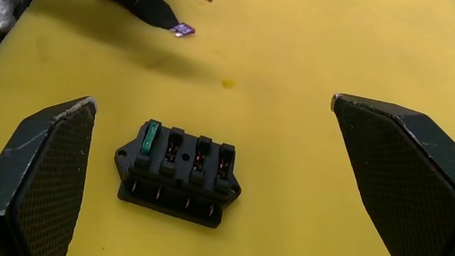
- Which of the purple fuse located at (181, 30) or the green fuse located at (153, 128) would a wiper moving upward from the image's bottom border reach sooner?
a) the green fuse
b) the purple fuse
- a) the green fuse
- If a second camera were placed far out along the first camera's view direction, facing back at it, which object would it see as more distant, the green fuse located at (153, 128) or the purple fuse located at (181, 30)?
a) the purple fuse
b) the green fuse
- b) the green fuse
- The green fuse located at (153, 128) would end up on which side, left or right, if the picture were turned through 180°?
a) right
b) left
- a) right
